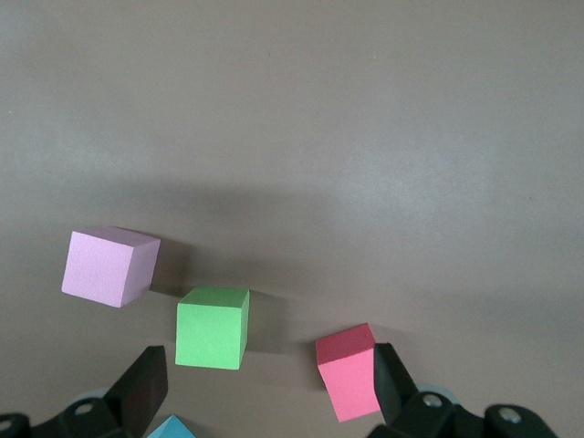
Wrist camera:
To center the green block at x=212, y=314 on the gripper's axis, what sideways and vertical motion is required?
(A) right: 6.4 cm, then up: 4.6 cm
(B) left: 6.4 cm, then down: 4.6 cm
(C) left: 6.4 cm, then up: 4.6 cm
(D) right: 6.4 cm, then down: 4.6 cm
(B) left: 6.4 cm, then down: 4.6 cm
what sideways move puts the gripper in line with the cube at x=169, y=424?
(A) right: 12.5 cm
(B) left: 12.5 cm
(B) left: 12.5 cm
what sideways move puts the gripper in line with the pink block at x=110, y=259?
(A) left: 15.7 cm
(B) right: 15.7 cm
(A) left: 15.7 cm
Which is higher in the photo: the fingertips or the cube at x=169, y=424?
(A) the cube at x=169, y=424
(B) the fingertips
(B) the fingertips
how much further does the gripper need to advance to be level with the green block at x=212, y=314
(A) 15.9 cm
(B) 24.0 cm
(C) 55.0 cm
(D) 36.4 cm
(A) 15.9 cm
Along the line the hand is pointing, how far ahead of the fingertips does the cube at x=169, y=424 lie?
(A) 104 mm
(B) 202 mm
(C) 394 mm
(B) 202 mm
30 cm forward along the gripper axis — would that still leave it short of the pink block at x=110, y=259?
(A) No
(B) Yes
(A) No
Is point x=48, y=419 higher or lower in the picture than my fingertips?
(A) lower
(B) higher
(A) lower
